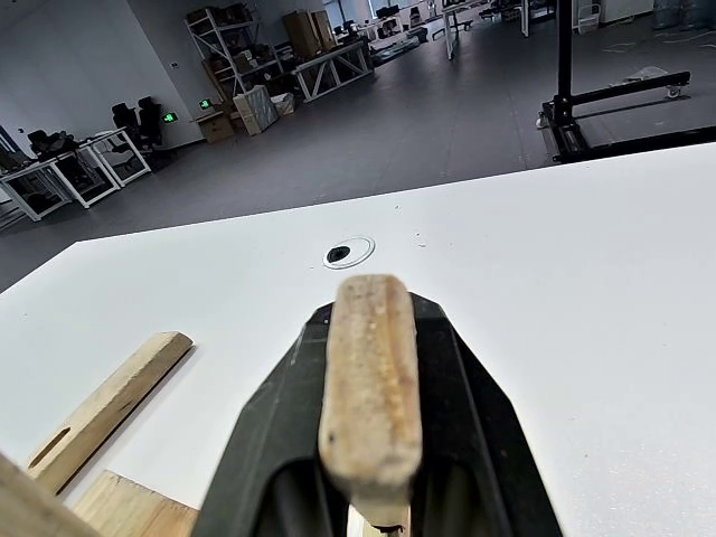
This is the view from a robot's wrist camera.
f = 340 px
### How far back from the lens is the wooden bar seen at 366,382?
Approx. 2.5in

### How much extra depth does point 514,178 have over point 167,461?
Approx. 5.4in

### Between point 552,404 and the wooden bar seen at 366,382, what's the distance?
Approx. 6.3in

### What is the distance between the camera and point 552,404?
Approx. 7.1in

